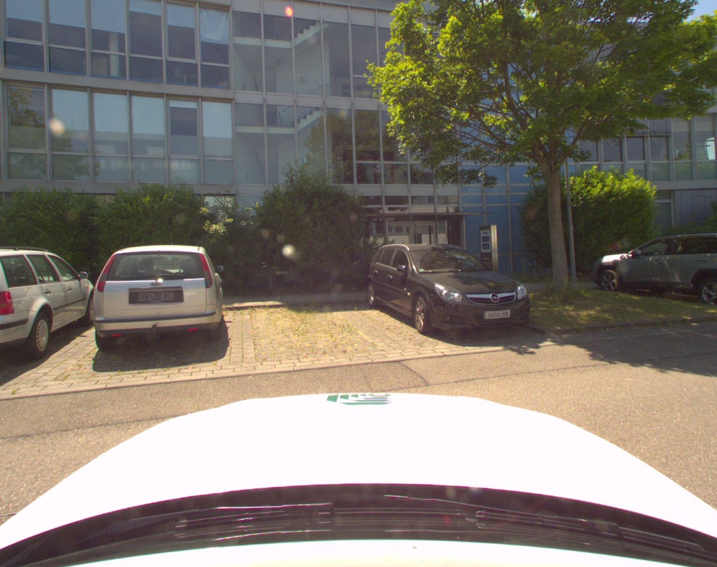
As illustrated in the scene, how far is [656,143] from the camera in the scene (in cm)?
1955

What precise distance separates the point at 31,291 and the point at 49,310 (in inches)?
29.1

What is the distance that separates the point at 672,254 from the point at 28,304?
12.4 m

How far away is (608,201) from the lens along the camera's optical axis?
13.8 meters

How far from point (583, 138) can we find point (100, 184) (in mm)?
14663

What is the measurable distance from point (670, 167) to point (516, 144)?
16567mm

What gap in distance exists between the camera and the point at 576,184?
14.6 metres

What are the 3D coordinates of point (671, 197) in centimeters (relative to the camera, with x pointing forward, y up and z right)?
(1896, 412, 1507)

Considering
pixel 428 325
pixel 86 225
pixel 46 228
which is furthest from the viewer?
pixel 86 225

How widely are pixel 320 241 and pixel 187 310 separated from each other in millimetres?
6536

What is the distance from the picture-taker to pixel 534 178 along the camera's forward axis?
10.9 meters

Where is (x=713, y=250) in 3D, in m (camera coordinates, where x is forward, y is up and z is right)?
(8.73, 0.73, 7.75)

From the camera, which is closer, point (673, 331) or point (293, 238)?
point (673, 331)

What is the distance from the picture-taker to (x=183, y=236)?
10.6 meters

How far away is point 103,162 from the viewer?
43.8 ft

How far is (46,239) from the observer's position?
32.5ft

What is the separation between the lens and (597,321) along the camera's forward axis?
22.9ft

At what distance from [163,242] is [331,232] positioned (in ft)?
15.1

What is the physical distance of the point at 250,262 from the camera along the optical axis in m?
10.9

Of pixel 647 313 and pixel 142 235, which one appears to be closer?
pixel 647 313

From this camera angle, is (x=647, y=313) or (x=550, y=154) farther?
(x=550, y=154)

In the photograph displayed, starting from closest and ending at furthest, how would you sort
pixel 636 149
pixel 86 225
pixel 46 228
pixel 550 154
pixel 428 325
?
pixel 428 325
pixel 550 154
pixel 46 228
pixel 86 225
pixel 636 149

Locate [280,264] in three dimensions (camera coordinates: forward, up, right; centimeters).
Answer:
(1182, 57, -235)
